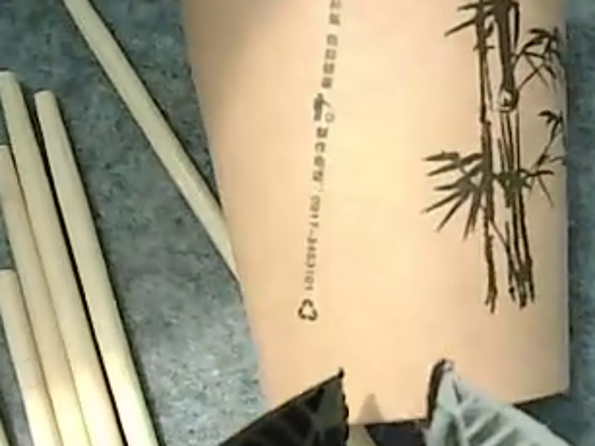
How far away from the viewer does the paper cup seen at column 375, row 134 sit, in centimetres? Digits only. 13.7
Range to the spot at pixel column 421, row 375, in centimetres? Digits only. 13.8
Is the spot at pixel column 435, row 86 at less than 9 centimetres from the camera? Nope.
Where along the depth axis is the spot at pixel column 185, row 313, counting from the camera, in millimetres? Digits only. 192
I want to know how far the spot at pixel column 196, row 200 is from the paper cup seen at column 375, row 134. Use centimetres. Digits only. 6.8
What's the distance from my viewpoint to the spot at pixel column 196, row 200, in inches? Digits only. 7.7
